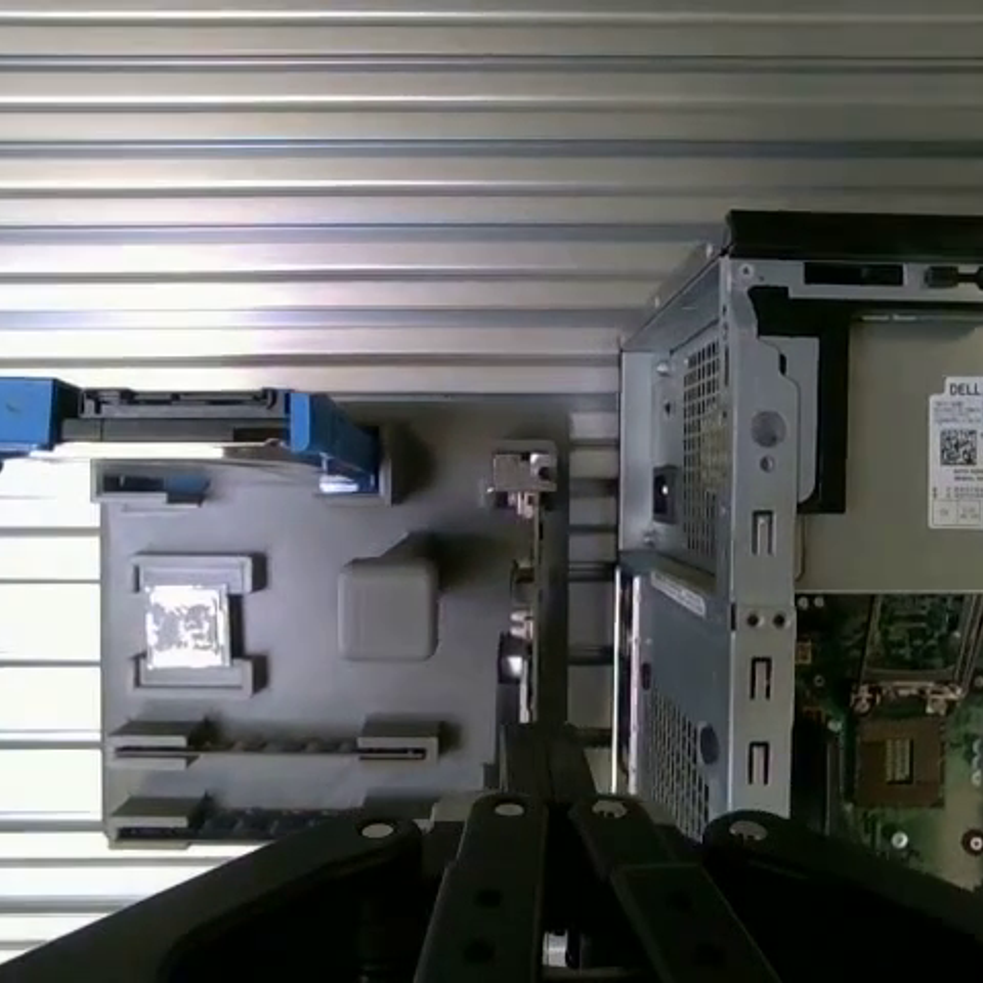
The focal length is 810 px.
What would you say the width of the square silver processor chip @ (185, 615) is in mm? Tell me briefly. roughly 37 millimeters
